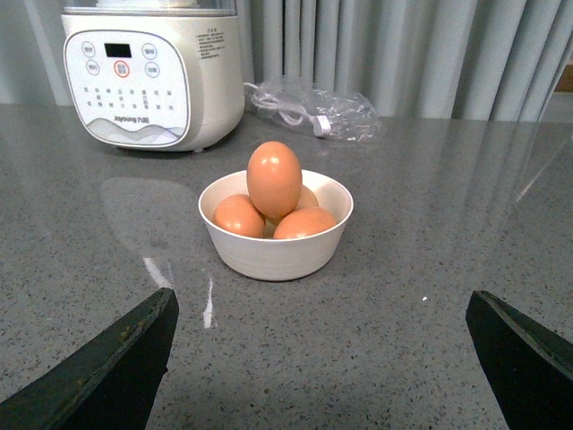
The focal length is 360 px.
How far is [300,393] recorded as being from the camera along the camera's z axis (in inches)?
7.42

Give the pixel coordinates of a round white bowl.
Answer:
(278, 255)

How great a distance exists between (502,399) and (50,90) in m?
0.91

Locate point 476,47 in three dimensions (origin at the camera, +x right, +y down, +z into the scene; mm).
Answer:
(339, -307, 632)

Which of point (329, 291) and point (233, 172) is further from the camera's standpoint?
point (233, 172)

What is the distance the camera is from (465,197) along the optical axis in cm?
39.1

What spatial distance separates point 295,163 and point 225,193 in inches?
2.95

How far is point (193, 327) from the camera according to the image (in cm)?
22.7

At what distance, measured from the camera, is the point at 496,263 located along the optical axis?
28.6 cm

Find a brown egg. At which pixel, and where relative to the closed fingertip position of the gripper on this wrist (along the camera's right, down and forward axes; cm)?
(275,179), offset (-1.6, -5.1, 15.4)

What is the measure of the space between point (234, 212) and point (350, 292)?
105 mm

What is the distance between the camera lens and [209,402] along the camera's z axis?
18.4cm

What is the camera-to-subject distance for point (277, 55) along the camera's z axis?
25.34 inches

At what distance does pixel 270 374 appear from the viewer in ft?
0.65

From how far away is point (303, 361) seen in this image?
8.11 inches

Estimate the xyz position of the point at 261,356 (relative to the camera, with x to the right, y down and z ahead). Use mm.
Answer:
(-15, 80, 209)

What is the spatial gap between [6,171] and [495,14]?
76.9cm

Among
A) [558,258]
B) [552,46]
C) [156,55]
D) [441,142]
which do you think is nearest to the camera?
[558,258]

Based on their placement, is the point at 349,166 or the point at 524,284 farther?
the point at 349,166
